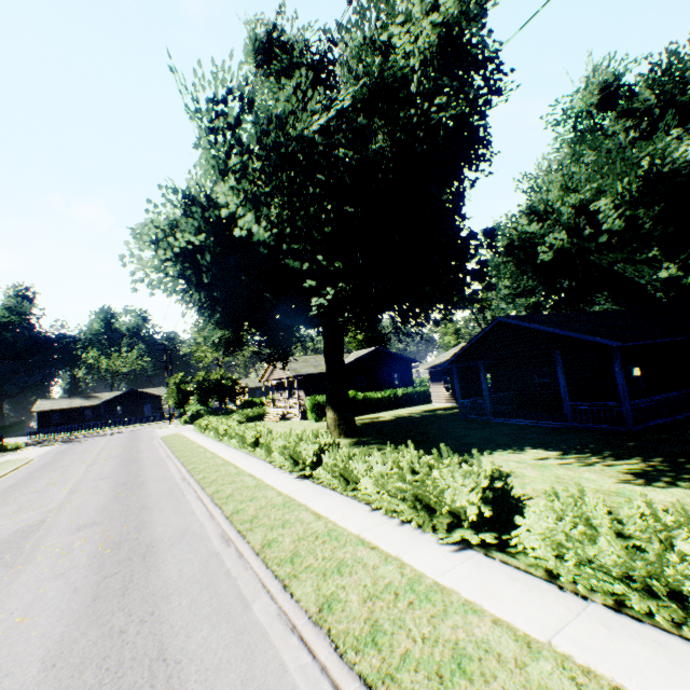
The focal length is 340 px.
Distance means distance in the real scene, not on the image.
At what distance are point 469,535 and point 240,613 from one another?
162 inches

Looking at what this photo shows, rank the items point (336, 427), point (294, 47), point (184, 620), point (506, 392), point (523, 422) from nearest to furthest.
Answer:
point (184, 620) < point (294, 47) < point (523, 422) < point (336, 427) < point (506, 392)

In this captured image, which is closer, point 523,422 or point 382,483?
point 382,483

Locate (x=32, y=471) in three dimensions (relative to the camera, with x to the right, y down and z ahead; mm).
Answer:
(-19606, 7958, 21672)

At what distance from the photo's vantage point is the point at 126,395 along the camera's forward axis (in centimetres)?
6706

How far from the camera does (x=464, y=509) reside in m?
6.44

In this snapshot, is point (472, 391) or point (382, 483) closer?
point (382, 483)

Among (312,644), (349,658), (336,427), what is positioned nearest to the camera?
(349,658)

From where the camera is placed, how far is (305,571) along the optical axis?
20.0ft

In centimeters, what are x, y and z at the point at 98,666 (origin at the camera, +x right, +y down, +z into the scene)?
(-327, 427, 457)

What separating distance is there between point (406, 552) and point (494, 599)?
184 cm

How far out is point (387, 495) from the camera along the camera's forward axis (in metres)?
8.59

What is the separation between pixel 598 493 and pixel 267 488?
9323 mm

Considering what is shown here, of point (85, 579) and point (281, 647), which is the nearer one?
point (281, 647)

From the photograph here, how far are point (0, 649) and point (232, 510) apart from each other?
5.04 meters

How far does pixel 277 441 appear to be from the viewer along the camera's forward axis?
16.1m

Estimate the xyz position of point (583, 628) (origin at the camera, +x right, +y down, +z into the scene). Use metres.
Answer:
(2.87, 3.41, 4.15)

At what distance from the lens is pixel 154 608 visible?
18.8 feet

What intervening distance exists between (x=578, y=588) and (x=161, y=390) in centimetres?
8501

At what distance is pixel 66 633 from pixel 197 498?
6.49m

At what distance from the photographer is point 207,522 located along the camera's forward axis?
30.9 feet

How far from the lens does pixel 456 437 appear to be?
55.6 ft

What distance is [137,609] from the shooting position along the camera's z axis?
5.75 meters
